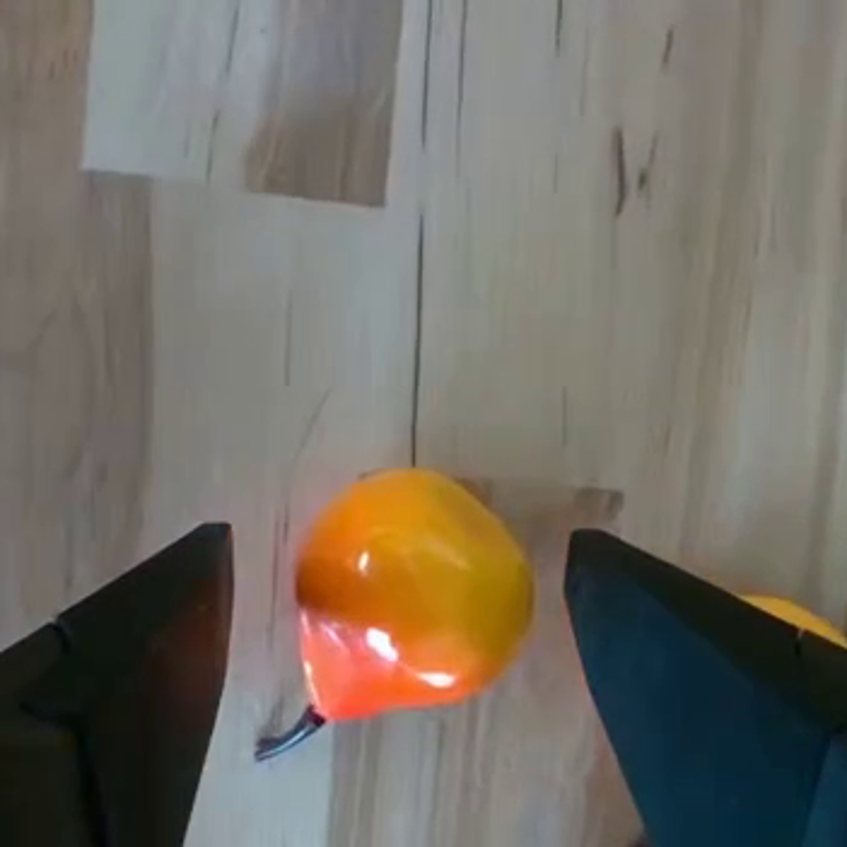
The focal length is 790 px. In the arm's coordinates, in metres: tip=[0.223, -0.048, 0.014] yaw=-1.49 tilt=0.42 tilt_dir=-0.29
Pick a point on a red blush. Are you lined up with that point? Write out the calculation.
Red blush: pixel (411, 594)
Where the gripper would land: (405, 576)
Error right in the image ≈ -0.003 m
Error up in the image ≈ -0.001 m
Image right, in the arm's axes = (cos(yaw), sin(yaw)) = (cos(-1.49), sin(-1.49)) = (0.081, -0.997)
Image up, in the arm's axes = (-sin(yaw), cos(yaw)) = (0.997, 0.081)
Move = error right * image right + error up * image up = -0.003 * (0.081, -0.997) + (-0.001) * (0.997, 0.081) = (-0.001, 0.003) m
Goal = tip + move = (0.223, -0.048) + (-0.001, 0.003) = (0.222, -0.045) m
Length of the move = sqrt((-0.001)^2 + 0.003^2) = 0.003 m
Lined up (within 0.02 m)? 0.003 < 0.02, so yes
